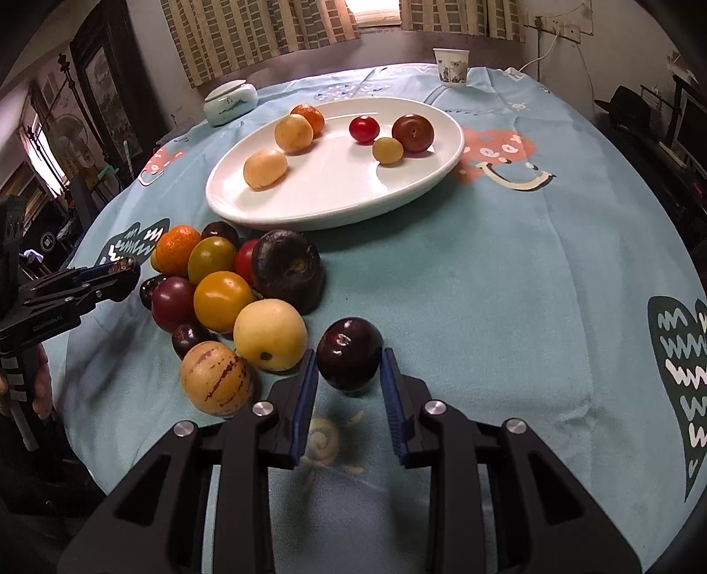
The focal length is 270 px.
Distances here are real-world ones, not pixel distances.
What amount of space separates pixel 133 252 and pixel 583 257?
45.1 centimetres

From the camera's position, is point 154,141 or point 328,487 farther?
point 154,141

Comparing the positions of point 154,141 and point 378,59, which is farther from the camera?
point 154,141

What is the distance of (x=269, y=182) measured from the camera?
0.240 m

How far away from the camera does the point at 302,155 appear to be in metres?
0.275

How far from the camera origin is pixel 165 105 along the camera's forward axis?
1.097 m

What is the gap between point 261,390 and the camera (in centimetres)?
13.5

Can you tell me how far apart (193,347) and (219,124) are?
0.615 metres

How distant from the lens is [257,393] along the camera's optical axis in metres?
0.134

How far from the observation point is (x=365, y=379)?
11.2 cm

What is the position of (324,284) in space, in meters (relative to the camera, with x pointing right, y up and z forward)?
(-0.016, 0.003, 0.172)

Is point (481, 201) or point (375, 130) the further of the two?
point (375, 130)

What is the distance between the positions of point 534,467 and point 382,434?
0.077 meters

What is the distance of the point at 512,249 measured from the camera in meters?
0.157

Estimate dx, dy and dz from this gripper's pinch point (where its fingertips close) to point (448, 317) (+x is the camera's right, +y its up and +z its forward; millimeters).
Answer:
(53, 21, 12)

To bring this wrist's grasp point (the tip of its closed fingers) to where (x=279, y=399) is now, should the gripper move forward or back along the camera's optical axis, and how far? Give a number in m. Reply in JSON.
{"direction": "back", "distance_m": 0.045}

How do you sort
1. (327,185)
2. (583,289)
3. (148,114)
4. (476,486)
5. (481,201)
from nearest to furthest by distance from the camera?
(476,486), (583,289), (481,201), (327,185), (148,114)

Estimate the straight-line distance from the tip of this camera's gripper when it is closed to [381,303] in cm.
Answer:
4.3

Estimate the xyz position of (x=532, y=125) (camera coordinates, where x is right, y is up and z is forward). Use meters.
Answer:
(0.240, 0.217, 0.249)

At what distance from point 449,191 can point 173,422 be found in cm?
26.4

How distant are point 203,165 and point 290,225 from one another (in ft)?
1.027

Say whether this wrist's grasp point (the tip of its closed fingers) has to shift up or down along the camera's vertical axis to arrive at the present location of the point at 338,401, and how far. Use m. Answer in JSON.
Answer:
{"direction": "down", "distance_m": 0.020}

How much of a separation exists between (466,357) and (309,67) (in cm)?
133.1

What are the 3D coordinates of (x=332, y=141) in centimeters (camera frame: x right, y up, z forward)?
(-2.0, 17.3, 28.4)

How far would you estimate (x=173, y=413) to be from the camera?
132 mm

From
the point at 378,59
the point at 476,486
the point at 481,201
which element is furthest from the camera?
the point at 378,59

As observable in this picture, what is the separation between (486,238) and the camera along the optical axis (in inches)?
6.60
